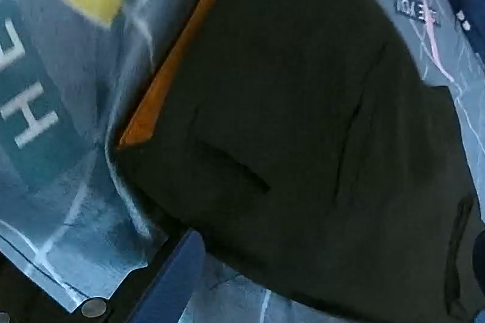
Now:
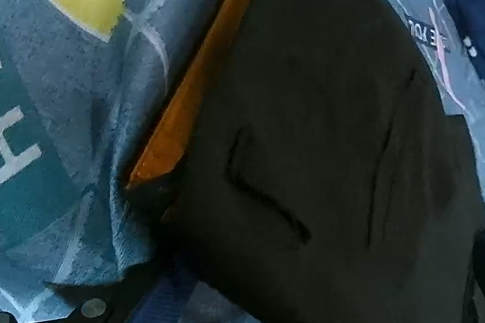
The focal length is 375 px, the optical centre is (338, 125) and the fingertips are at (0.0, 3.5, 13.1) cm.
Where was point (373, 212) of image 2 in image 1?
[343, 169]
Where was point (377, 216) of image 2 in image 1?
[348, 173]
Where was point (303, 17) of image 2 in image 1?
out of view
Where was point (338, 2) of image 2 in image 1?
out of view
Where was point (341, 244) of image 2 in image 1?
[310, 197]
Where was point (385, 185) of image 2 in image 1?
[355, 149]
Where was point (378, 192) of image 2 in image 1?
[348, 156]
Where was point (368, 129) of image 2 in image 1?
[336, 100]
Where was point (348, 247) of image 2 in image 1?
[318, 200]
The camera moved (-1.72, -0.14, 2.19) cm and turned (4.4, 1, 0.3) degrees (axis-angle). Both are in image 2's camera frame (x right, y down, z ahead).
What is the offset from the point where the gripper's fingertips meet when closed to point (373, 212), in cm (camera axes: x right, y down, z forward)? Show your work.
Same point in image 1: (343, 169)
Lens distortion: small
With the camera's turn undone = (343, 169) rotated by (-4.4, -1, -0.3) degrees = (337, 199)
Parallax in x = 337 - 373 = -36 px
Pixels from centre = 337 - 338 = -1 px
Depth = (focal length · move right - pixels from centre · move ahead) / parallax = (375 · (-1.72) - (-1) · 2.19) / (-36) = (-645 - (-2.19)) / (-36) = -642.81 / (-36) = 17.9 cm
Right of the camera ≈ 1.7 cm
Down from the camera ≈ 4.3 cm
From the fingertips = (right, down, depth) - fingertips = (1.7, 4.3, 17.9) - (0.0, 3.5, 13.1) = (1.7, 0.8, 4.8) cm
Between the fingers? no
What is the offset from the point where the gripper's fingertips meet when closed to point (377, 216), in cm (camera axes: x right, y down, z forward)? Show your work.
Same point in image 1: (348, 173)
Lens distortion: small
With the camera's turn undone = (348, 173) rotated by (-4.4, -1, -0.3) degrees = (342, 203)
Parallax in x = 342 - 377 = -35 px
Pixels from centre = 342 - 338 = 4 px
Depth = (focal length · move right - pixels from centre · move ahead) / parallax = (375 · (-1.72) - 4 · 2.19) / (-35) = (-645 - 8.76) / (-35) = -653.76 / (-35) = 18.7 cm
Right of the camera ≈ 2.0 cm
Down from the camera ≈ 4.7 cm
From the fingertips = (right, down, depth) - fingertips = (2.0, 4.7, 18.7) - (0.0, 3.5, 13.1) = (2.0, 1.2, 5.6) cm
Between the fingers? no
